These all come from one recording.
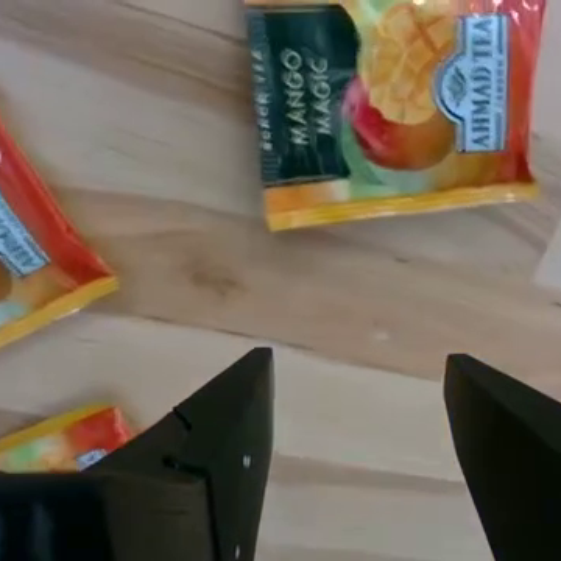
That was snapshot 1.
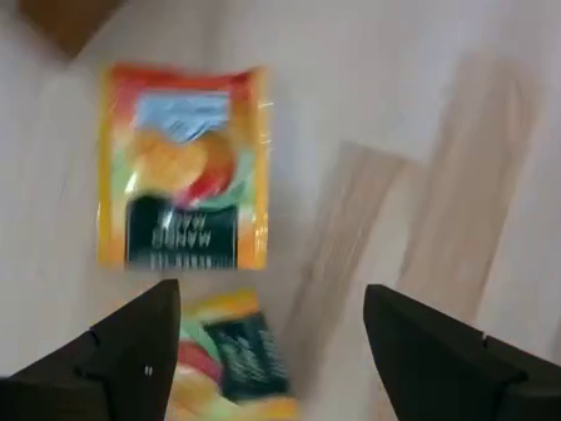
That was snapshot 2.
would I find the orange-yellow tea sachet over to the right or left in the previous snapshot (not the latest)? Right
